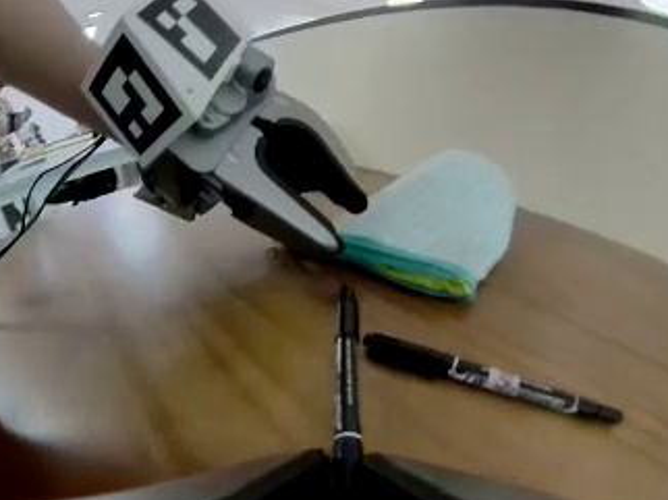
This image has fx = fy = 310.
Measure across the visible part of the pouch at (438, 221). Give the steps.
Actual size ≈ 12.4 cm
Edges: (378, 193), (504, 252)
Size in pixels = √((504 − 378)² + (252 − 193)²) = 139 px
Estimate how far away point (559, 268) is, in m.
0.253
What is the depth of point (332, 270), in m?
0.242
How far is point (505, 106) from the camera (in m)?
0.340
